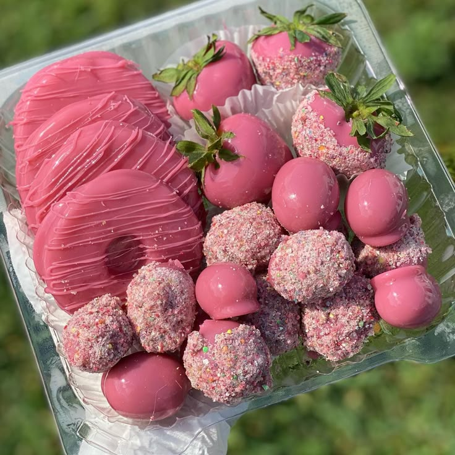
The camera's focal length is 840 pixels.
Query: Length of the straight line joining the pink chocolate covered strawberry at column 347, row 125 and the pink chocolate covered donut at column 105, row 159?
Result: I'd say 0.118 metres.
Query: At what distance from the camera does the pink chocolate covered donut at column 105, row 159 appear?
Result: Roughly 0.406 metres.
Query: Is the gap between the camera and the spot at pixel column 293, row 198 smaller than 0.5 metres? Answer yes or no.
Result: yes
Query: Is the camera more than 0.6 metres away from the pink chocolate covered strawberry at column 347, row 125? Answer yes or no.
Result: no
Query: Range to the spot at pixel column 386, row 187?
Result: Its depth is about 0.386 metres.
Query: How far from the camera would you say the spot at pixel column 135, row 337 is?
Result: I'd say 0.391 metres.
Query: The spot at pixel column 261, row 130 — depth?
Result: The spot at pixel column 261, row 130 sits about 0.410 metres away.
